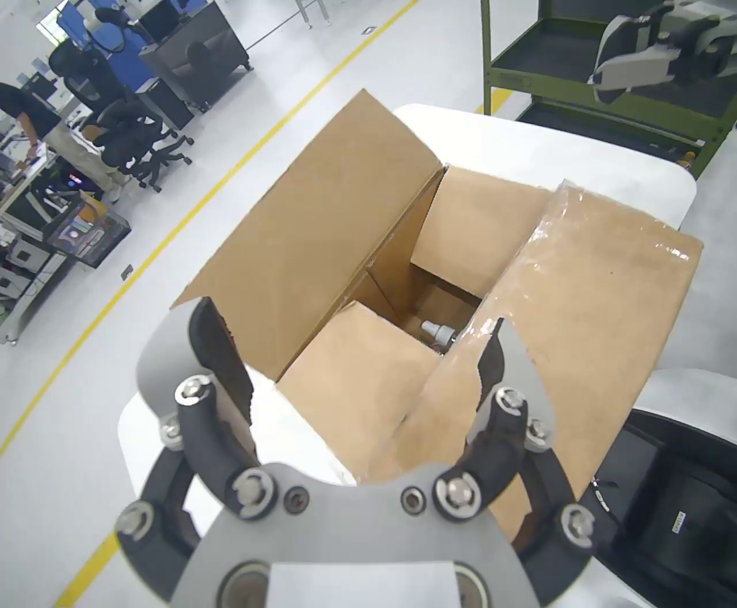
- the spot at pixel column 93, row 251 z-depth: 87.3 inches
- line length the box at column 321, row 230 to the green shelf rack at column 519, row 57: 41.3 inches
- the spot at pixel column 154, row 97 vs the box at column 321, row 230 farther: the spot at pixel column 154, row 97
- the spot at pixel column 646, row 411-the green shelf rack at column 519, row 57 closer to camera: the spot at pixel column 646, row 411
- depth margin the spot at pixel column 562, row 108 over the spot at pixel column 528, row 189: 32.2 inches
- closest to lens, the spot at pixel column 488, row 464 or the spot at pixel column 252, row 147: the spot at pixel column 488, row 464
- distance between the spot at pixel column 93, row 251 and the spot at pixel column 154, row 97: 68.7 inches
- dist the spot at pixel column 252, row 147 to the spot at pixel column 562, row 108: 80.8 inches
